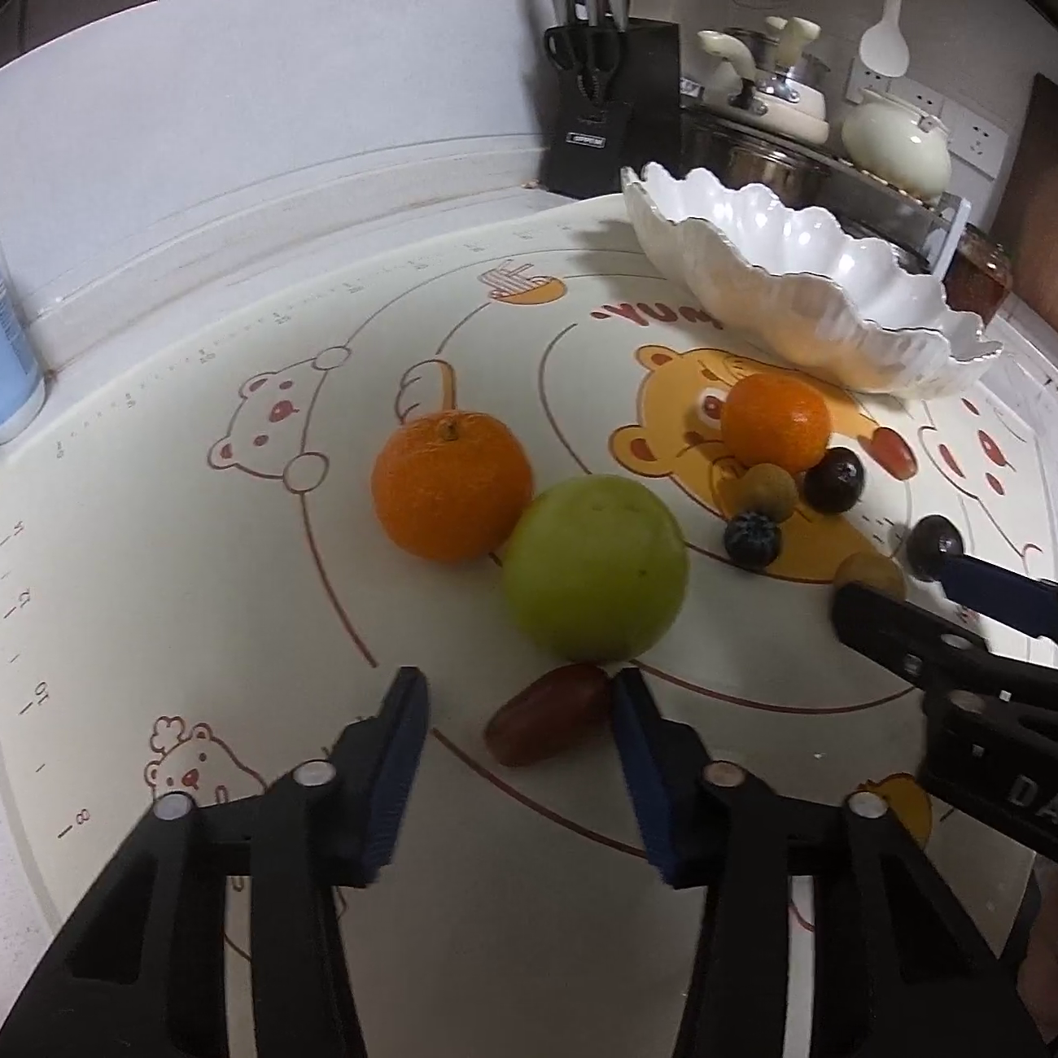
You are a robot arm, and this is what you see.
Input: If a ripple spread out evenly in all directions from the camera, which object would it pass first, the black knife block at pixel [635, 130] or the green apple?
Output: the green apple
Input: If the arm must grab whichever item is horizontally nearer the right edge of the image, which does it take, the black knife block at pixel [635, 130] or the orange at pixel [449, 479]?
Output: the black knife block
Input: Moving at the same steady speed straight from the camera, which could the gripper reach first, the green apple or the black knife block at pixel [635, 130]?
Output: the green apple
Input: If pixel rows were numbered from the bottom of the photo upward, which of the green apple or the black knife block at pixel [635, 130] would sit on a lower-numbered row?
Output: the green apple
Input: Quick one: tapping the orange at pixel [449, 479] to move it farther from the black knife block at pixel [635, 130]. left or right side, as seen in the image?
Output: right
